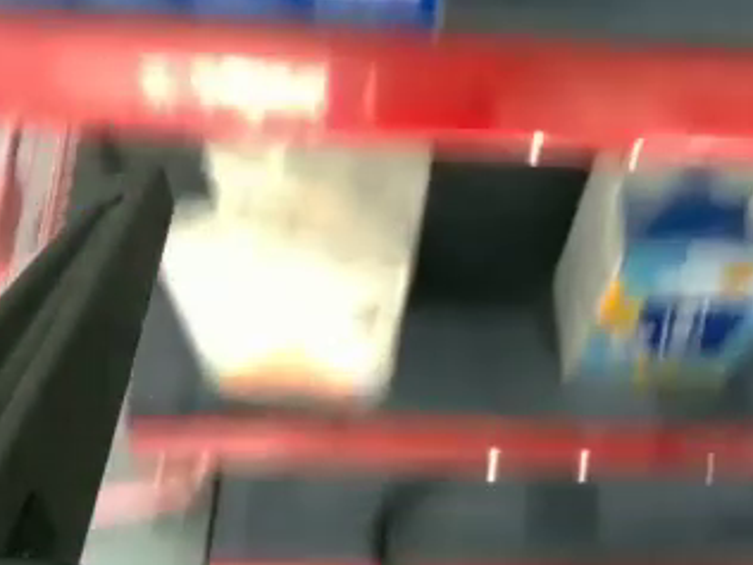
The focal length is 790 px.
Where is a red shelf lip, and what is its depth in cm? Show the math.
Position in the image: (511, 94)
Edge pixels: (486, 147), (492, 35)
Span in the image = √((492 − 486)² + (147 − 35)²) = 112 px
Physical span ≈ 4.0 cm
Distance from the camera = focal length × physical span / span in the image = 790 × 4.0 / 112 = 28.2 cm
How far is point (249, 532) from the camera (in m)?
0.96
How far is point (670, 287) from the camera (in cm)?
52.8
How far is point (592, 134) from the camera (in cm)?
28.9
